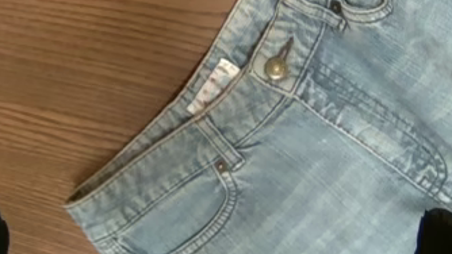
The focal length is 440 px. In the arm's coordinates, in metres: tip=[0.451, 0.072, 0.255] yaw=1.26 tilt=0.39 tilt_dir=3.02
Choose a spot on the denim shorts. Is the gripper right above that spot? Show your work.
Denim shorts: at (416, 83)
Where the gripper would land: (234, 89)
Gap right in the image ≈ 0.140 m
Gap up in the image ≈ 0.008 m
Image right, in the arm's axes = (cos(yaw), sin(yaw)) = (cos(1.26), sin(1.26)) = (0.306, 0.952)
Image up, in the arm's axes = (-sin(yaw), cos(yaw)) = (-0.952, 0.306)
Move = gap right * image right + gap up * image up = 0.140 * (0.306, 0.952) + 0.008 * (-0.952, 0.306) = (0.035, 0.136) m
New position = tip + move = (0.451, 0.072) + (0.035, 0.136) = (0.486, 0.208) m
Length of the move = sqrt(0.035^2 + 0.136^2) = 0.140 m
Lined up (within 0.02 m)? 0.140 >= 0.02, so no
